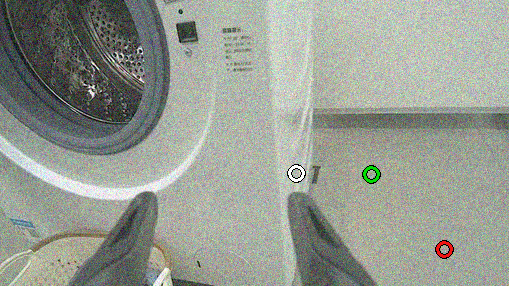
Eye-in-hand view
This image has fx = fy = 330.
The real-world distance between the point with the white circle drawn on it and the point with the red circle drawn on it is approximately 33.6 centimetres.
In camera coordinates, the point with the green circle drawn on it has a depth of 86.6 centimetres.
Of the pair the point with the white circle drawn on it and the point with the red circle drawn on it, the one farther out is the point with the red circle drawn on it.
